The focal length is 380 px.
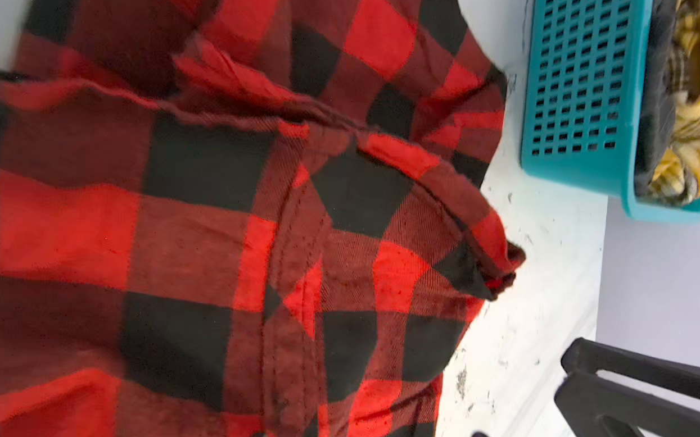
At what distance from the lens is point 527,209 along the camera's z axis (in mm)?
384

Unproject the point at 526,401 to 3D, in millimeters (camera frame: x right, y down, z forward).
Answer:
(205, 199, 415)

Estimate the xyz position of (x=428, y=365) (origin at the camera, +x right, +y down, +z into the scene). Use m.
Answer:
(0.050, 0.087, 0.231)

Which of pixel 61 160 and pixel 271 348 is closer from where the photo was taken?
pixel 61 160

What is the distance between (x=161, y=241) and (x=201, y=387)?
5.7 centimetres

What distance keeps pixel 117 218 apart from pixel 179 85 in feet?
0.16

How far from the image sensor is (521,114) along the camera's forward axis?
0.36 meters

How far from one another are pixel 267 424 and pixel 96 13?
166 millimetres

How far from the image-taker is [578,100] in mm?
308

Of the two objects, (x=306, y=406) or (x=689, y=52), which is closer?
(x=306, y=406)

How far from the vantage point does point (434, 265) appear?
0.701 feet

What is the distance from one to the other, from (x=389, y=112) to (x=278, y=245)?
0.13 metres

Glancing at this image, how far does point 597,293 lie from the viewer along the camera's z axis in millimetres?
529

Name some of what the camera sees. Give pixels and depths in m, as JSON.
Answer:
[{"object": "flannel shirt", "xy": [193, 233], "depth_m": 0.149}]

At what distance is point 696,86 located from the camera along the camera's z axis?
36.3 cm

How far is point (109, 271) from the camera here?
0.14 metres

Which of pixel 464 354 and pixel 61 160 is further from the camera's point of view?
pixel 464 354

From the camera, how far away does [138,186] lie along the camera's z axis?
0.458ft
